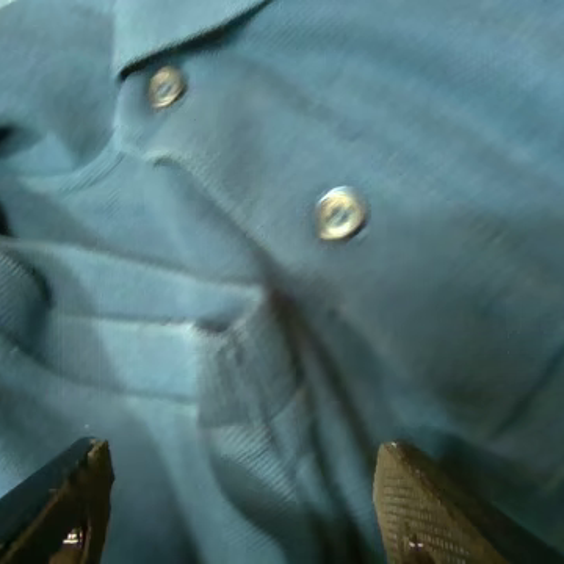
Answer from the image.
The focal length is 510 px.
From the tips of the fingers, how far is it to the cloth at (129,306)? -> 7cm
